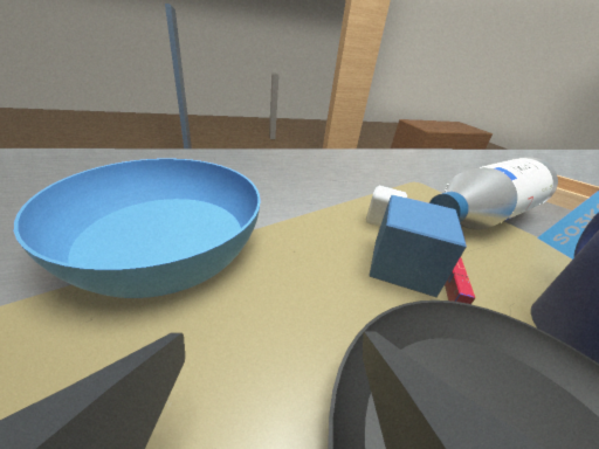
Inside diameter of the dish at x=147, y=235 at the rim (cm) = 14.6 centimeters
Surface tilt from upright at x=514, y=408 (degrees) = 90 degrees
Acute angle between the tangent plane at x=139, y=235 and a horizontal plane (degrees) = 0 degrees
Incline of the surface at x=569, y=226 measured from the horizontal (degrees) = 49 degrees
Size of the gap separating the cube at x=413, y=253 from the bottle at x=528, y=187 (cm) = 2.7 centimeters
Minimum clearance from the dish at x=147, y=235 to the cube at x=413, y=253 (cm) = 8.8 centimeters
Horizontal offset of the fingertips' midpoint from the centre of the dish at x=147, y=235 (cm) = 14.7 centimeters
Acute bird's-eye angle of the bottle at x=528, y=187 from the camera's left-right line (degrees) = 32 degrees
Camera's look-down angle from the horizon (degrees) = 34 degrees
